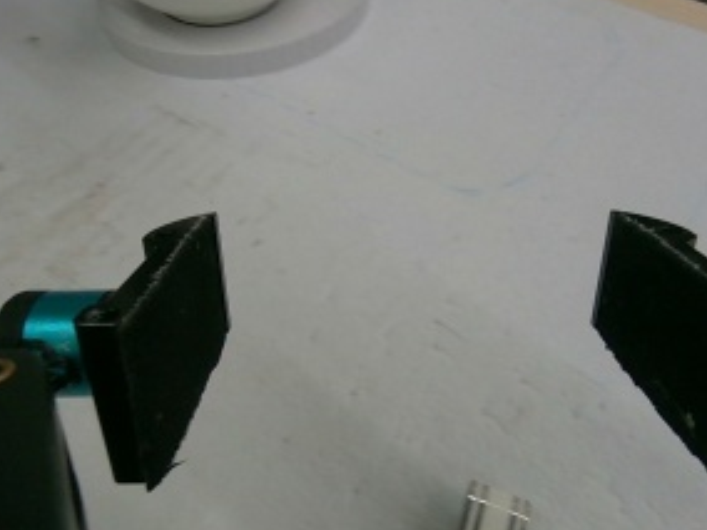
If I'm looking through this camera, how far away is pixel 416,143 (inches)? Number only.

10.6

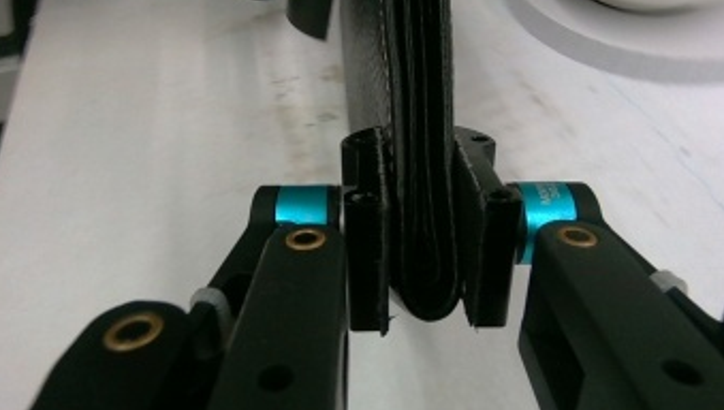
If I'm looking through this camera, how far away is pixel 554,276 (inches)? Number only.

2.8

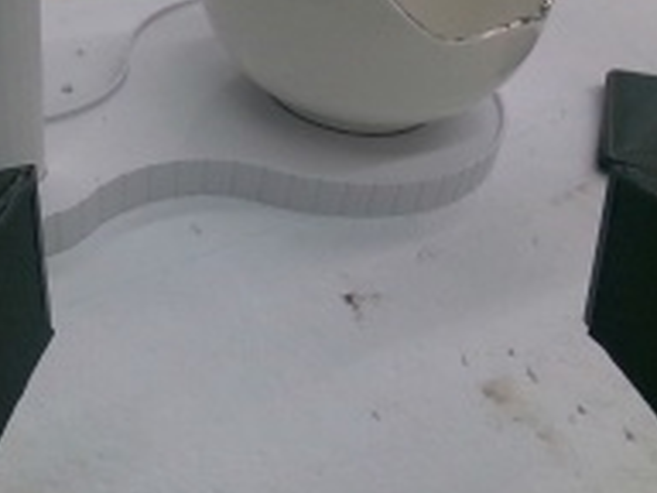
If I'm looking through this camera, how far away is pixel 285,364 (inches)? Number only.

8.5

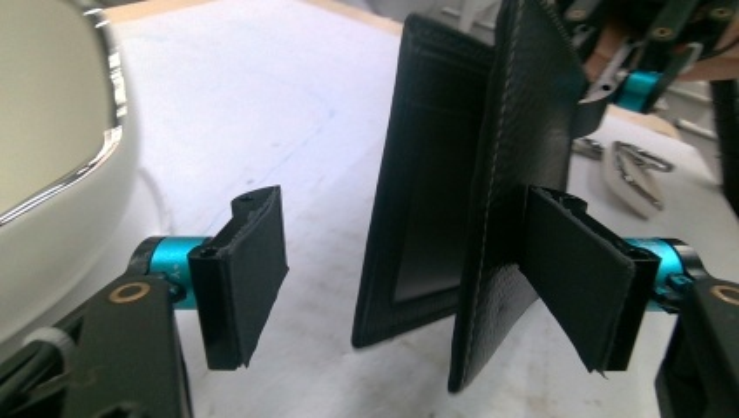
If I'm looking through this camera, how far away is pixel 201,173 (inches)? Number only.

7.8

